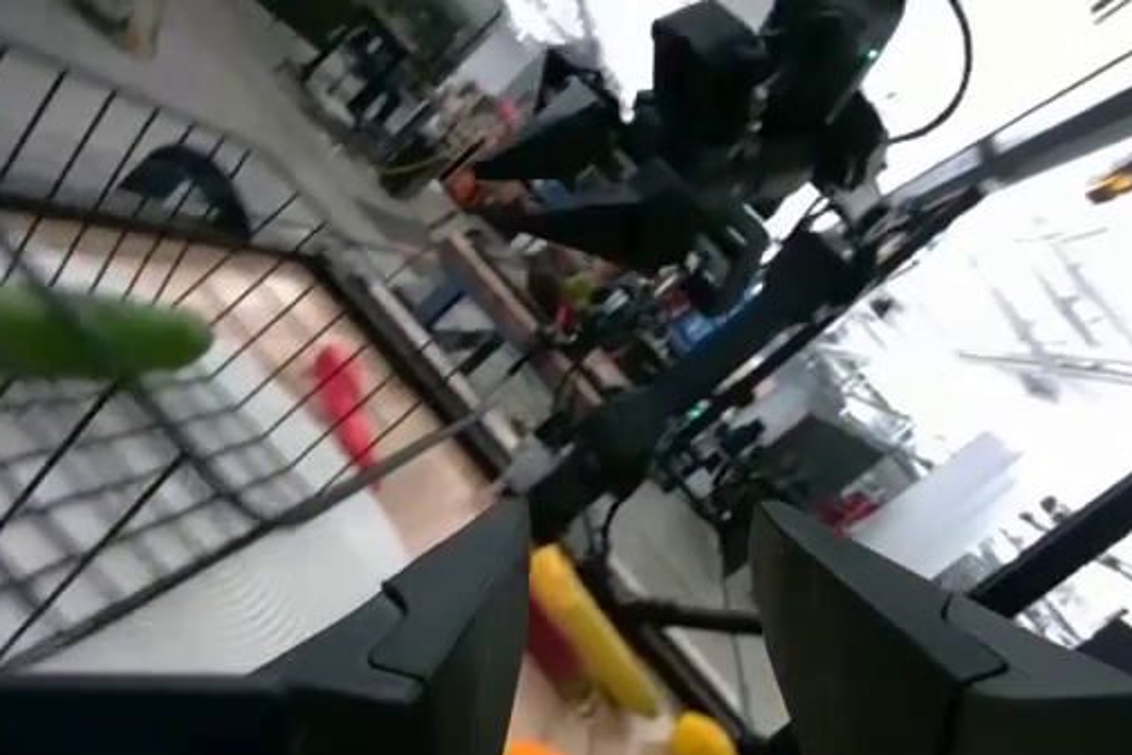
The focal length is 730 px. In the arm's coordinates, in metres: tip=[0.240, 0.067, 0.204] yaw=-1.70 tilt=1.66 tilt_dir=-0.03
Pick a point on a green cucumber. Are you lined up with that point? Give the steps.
Green cucumber: at (7, 334)
Going straight down, the gripper lands: below the image
Error right in the image ≈ -0.183 m
Error up in the image ≈ 0.209 m
Image right, in the arm's axes = (cos(yaw), sin(yaw)) = (cos(-1.70), sin(-1.70)) = (-0.129, -0.992)
Image up, in the arm's axes = (-sin(yaw), cos(yaw)) = (0.992, -0.129)
Move = error right * image right + error up * image up = -0.183 * (-0.129, -0.992) + 0.209 * (0.992, -0.129) = (0.231, 0.155) m
New position = tip + move = (0.240, 0.067) + (0.231, 0.155) = (0.471, 0.222) m
Distance to move = sqrt(0.231^2 + 0.155^2) = 0.278 m
Lined up (within 0.02 m)? 0.278 >= 0.02, so no
